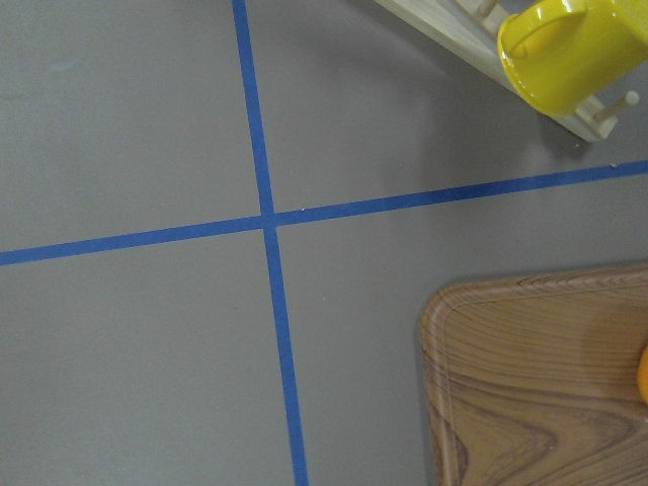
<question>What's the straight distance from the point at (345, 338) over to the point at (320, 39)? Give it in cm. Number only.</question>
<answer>23.0</answer>
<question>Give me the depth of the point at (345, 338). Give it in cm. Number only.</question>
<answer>35.4</answer>
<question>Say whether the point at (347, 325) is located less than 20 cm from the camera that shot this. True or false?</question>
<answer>false</answer>
